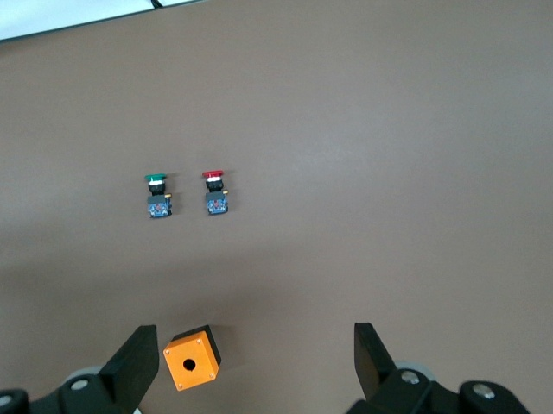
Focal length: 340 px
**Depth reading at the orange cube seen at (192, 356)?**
Roughly 577 mm.

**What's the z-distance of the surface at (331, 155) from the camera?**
The depth is 625 mm.

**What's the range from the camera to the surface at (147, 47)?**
Around 618 mm.

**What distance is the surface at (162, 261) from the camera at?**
634 mm.

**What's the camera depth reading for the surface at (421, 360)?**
It's roughly 640 mm from the lens.

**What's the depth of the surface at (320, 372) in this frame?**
Roughly 643 mm from the viewpoint.

